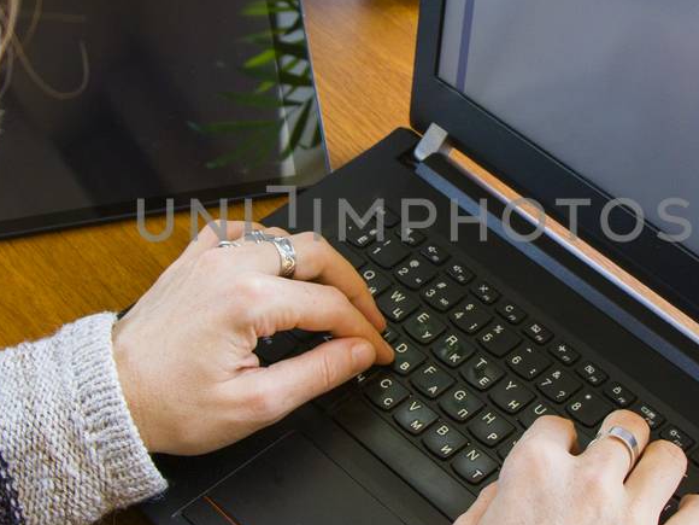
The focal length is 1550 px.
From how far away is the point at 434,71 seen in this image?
0.85 meters

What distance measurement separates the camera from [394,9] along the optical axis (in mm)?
1005

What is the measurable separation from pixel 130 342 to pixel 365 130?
0.78ft

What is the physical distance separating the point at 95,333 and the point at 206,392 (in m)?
0.06

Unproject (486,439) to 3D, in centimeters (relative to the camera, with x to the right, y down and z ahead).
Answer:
(7, 8, 74)

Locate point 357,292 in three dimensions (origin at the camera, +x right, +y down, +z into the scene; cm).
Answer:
(0, 2, 79)

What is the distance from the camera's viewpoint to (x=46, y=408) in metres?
0.72

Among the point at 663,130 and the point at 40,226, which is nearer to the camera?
the point at 663,130

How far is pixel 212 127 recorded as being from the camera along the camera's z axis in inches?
34.7

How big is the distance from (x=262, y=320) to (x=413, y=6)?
0.33 meters

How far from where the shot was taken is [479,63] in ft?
2.69

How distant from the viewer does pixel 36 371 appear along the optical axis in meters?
0.73

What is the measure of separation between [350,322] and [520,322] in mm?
90

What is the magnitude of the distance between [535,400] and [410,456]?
0.22ft

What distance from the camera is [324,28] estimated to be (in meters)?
0.99

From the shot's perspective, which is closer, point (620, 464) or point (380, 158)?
point (620, 464)

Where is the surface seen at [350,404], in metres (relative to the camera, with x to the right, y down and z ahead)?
(0.00, 0.07, 0.77)

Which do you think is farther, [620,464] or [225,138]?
[225,138]

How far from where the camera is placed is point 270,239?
0.79m

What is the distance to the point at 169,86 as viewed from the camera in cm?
86

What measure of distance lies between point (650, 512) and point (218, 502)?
20 centimetres
